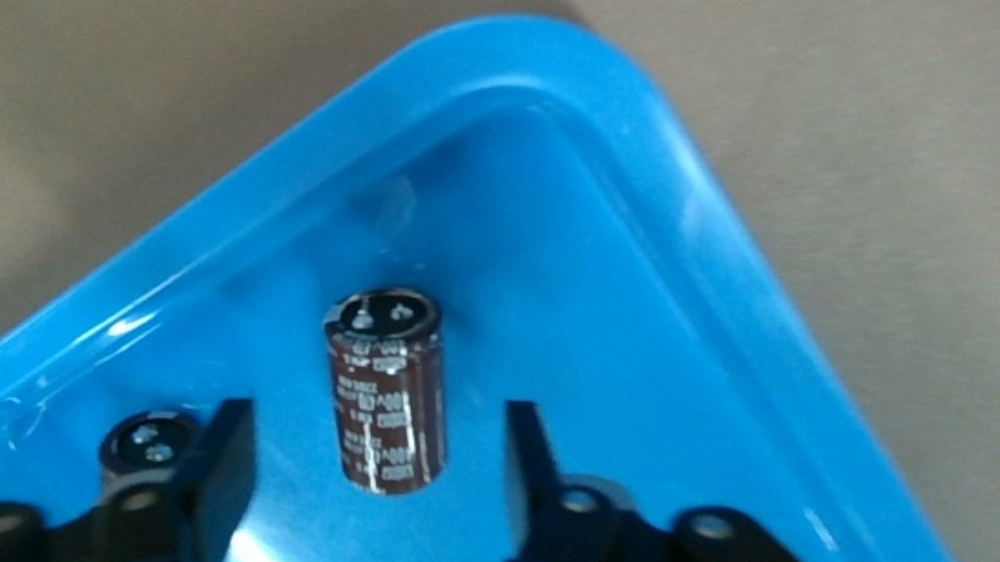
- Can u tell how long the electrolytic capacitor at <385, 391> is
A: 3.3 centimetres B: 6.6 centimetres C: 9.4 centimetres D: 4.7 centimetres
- D
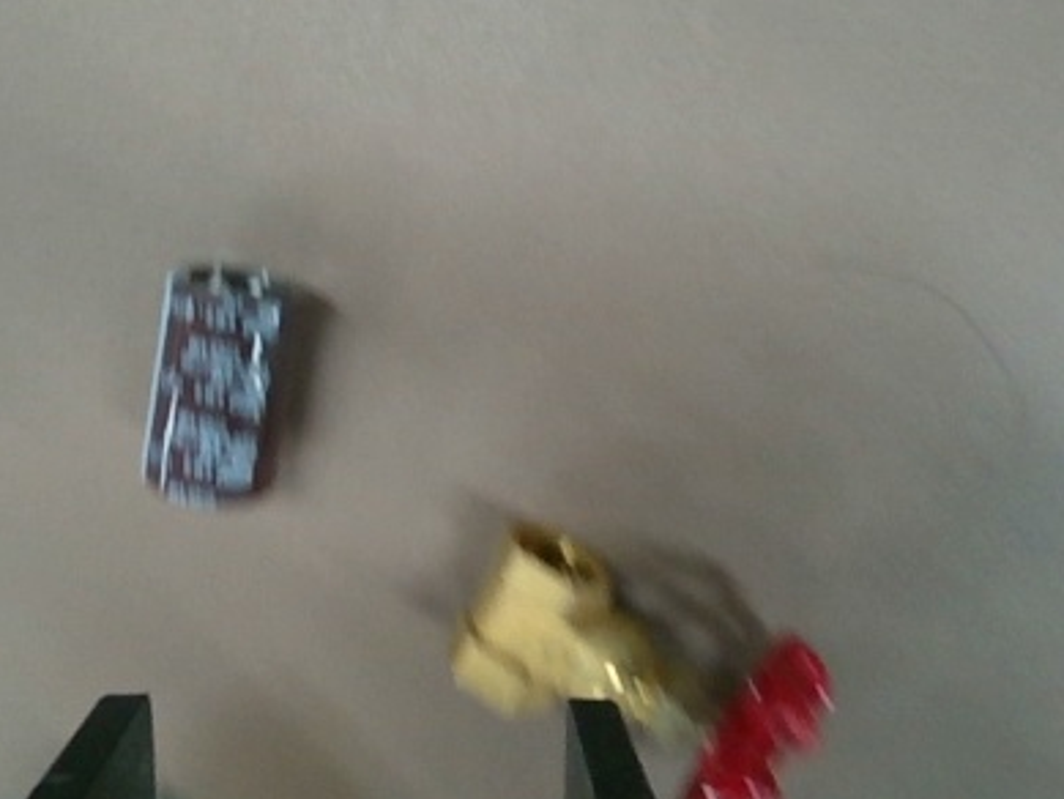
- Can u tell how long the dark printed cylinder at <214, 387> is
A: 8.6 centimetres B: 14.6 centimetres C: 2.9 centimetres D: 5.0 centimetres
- D
